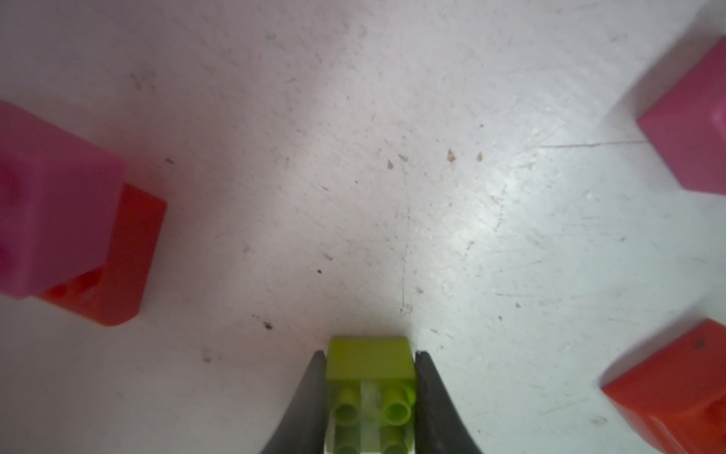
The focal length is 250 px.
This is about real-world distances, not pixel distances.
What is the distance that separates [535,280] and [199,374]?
0.456 feet

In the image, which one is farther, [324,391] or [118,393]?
[118,393]

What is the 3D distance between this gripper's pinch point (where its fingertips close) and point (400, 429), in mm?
21

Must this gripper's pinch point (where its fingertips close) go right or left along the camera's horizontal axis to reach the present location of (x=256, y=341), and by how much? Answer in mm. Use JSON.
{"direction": "left", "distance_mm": 43}

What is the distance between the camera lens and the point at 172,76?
79 mm

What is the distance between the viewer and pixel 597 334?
99 millimetres

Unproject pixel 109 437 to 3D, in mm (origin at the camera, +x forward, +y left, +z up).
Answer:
(116, 116, -91)

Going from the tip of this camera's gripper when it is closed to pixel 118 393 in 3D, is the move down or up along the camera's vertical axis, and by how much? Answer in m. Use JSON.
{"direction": "down", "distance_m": 0.018}

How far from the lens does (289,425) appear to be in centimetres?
6.3

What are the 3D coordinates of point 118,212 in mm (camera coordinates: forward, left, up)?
(74, 71, 3)

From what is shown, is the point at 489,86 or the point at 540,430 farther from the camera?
the point at 540,430

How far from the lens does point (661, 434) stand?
95mm

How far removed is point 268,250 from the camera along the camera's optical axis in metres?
0.093

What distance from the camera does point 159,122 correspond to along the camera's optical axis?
0.082 meters

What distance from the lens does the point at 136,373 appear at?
10.7 centimetres

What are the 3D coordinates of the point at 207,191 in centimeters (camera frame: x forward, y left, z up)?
(8.8, 5.4, 1.1)

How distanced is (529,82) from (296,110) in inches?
2.84

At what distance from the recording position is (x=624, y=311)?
0.096 meters

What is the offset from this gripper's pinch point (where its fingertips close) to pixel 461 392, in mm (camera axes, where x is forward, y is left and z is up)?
(12, -41, -16)

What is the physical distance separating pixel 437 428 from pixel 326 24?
0.349 feet

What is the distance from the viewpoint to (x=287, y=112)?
0.266ft

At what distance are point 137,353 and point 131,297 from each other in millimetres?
30

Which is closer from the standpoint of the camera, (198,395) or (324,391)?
(324,391)

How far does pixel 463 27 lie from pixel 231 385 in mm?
149

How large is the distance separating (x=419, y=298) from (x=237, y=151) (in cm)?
8.1
